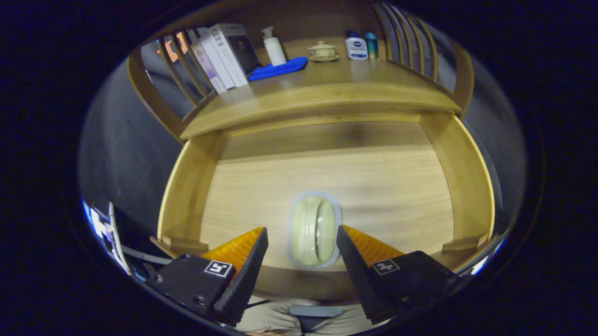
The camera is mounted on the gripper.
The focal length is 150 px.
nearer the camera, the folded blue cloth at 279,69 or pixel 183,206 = Pixel 183,206.
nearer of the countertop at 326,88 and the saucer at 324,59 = The countertop.
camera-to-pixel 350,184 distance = 241 mm.
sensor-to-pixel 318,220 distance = 197 mm.
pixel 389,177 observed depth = 230 mm.
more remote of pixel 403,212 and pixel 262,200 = Pixel 262,200.
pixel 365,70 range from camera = 239 mm.
